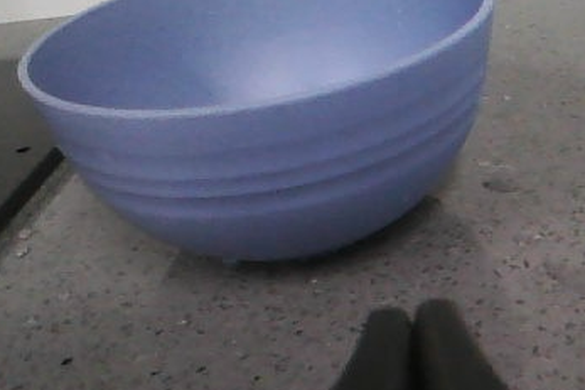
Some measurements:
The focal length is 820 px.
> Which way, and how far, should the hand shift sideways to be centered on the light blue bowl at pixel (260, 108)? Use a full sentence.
To line the gripper up with the light blue bowl, it needs to move 1.5 inches to the left.
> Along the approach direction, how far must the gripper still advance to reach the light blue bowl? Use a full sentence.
Measured along the approach axis, the fingertips are short of the light blue bowl by 3.6 inches.
